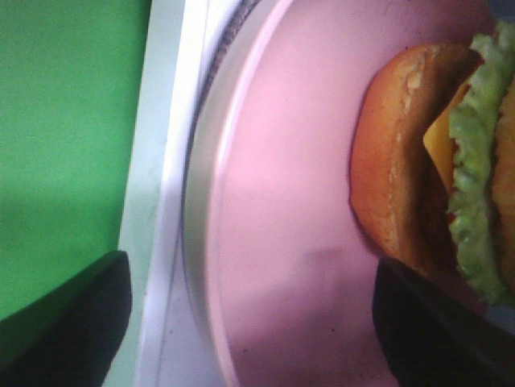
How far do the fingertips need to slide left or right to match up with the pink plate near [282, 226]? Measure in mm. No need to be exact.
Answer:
right by 9
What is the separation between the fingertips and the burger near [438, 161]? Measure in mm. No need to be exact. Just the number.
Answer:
68
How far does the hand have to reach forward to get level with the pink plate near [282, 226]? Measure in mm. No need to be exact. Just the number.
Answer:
26
